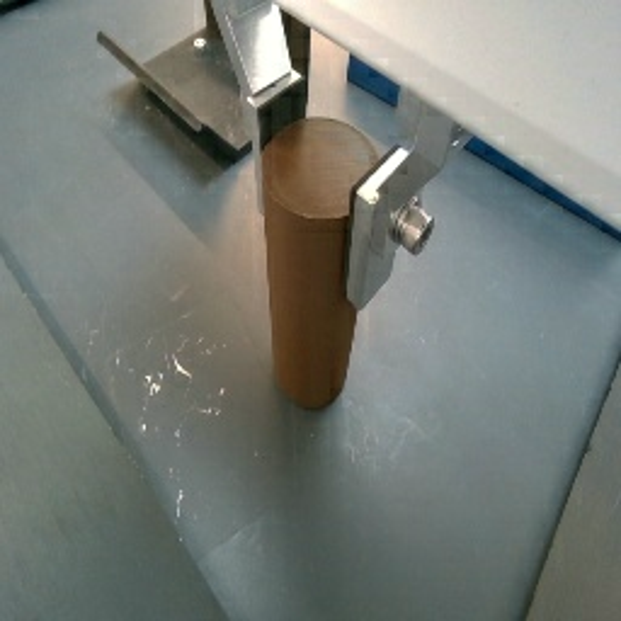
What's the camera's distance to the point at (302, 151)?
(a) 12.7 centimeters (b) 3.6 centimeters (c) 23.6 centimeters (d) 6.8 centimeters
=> (a) 12.7 centimeters
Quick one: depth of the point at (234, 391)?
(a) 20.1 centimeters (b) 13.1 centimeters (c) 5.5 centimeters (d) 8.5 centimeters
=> (a) 20.1 centimeters
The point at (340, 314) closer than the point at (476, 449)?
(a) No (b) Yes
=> (b) Yes
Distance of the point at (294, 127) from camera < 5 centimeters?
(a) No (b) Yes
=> (a) No
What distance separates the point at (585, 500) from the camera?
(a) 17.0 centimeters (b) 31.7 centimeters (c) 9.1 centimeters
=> (a) 17.0 centimeters
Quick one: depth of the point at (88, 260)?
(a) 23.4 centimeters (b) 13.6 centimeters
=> (a) 23.4 centimeters
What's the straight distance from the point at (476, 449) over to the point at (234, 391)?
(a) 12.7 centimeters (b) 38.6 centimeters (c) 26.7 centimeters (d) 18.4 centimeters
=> (a) 12.7 centimeters
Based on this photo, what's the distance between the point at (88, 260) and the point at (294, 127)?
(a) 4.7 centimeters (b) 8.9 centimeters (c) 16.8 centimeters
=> (c) 16.8 centimeters
